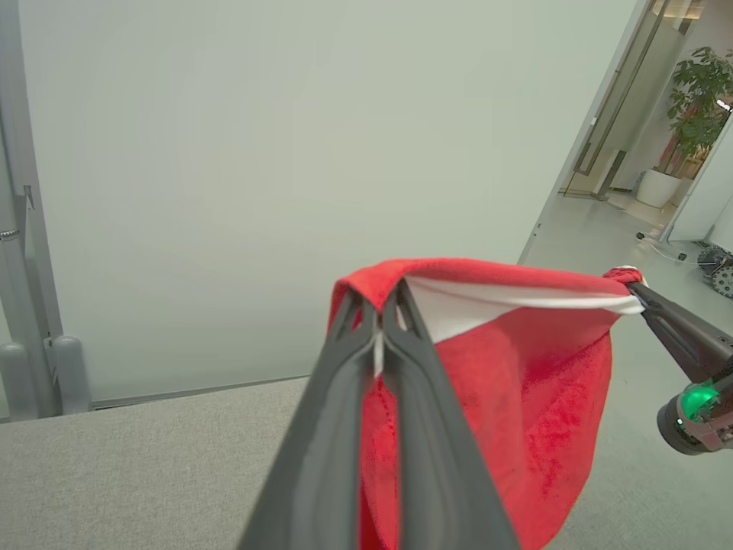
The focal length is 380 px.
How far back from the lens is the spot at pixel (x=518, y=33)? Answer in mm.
~581 millimetres
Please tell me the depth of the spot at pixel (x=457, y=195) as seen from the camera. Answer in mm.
~716 millimetres
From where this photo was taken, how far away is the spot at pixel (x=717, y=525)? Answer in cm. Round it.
~42 centimetres
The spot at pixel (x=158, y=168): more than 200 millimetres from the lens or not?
Yes
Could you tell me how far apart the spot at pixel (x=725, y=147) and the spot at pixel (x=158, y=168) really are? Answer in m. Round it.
~3.52 metres
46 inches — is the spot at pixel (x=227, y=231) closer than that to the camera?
Yes
